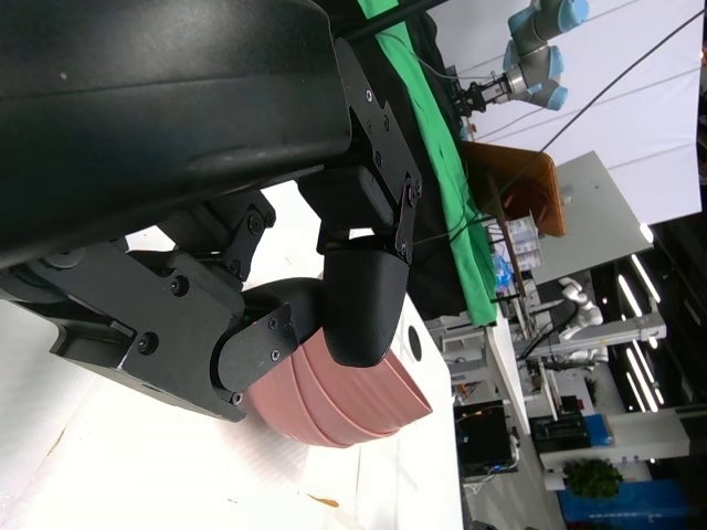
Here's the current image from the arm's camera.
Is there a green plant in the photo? Yes, there is a leafy green plant in the background.
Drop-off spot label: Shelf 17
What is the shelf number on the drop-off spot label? Shelf 17
how much deeper in the frame is the point at (568, 446) than the bowls at (344, 399)
(Unit: centimeters) Number only. 467.7
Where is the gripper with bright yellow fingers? The gripper's fingers are black, not yellow.
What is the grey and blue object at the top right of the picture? It is a robot arm with blue joint caps.
Estimate depth: the point at (443, 109). (Unit: centimeters) Number only. 106.4
